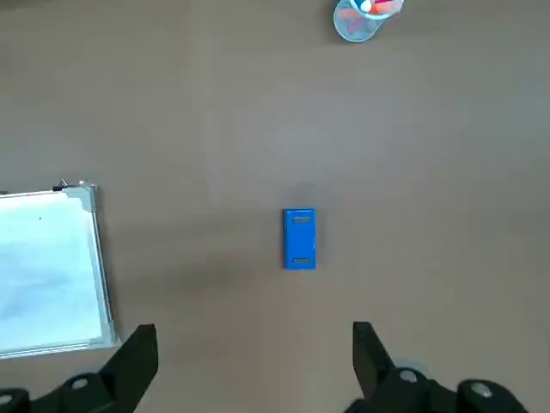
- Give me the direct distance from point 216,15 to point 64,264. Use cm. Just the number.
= 51.4
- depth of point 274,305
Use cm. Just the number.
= 62.8
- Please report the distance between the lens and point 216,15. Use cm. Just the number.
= 56.9
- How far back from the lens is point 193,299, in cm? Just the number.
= 61.9
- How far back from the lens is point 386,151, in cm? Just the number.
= 60.9
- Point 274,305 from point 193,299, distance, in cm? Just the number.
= 15.1
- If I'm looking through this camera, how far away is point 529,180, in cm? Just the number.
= 62.8
